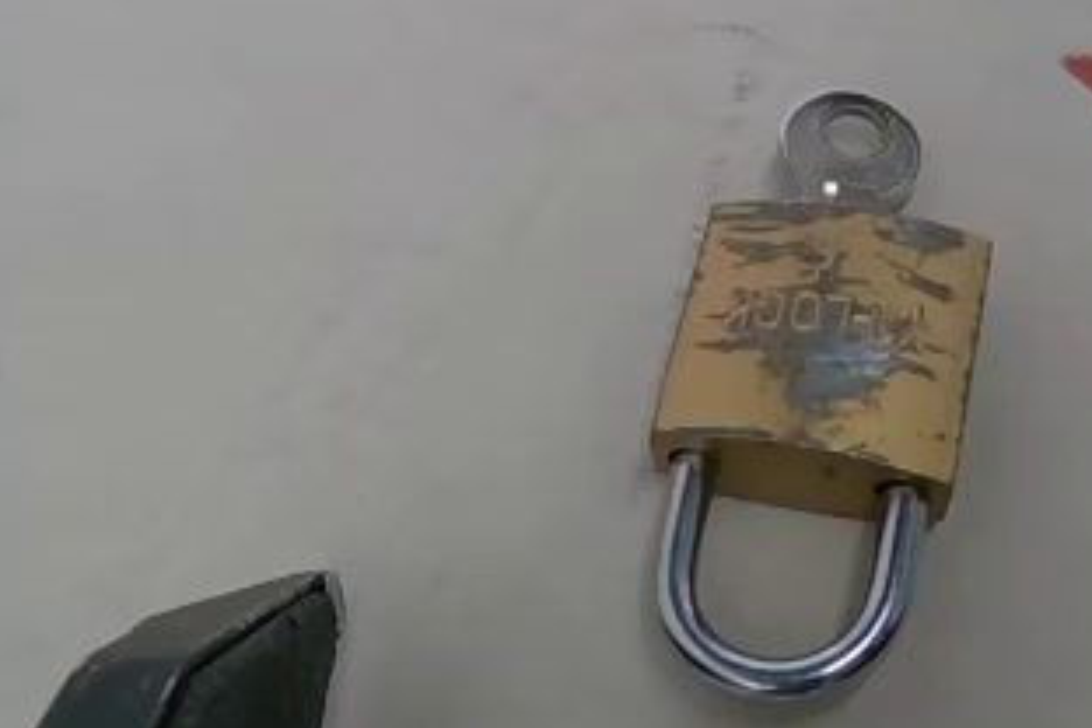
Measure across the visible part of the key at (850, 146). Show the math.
Physical span ≈ 1.2 cm
Endpoints: (782, 135), (920, 158)
Span in pixels = √((920 − 782)² + (158 − 135)²) = 140 px
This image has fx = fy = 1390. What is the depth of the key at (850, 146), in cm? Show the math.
Distance from the camera = focal length × physical span / span in pixels = 1390 × 1.2 / 140 = 11.9 cm
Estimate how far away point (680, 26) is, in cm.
12.9
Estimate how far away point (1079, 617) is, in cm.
10.3
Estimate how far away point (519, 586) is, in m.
0.11
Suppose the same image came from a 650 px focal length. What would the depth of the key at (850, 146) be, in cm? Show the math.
Distance from the camera = focal length × physical span / span in pixels = 650 × 1.2 / 140 = 5.6 cm
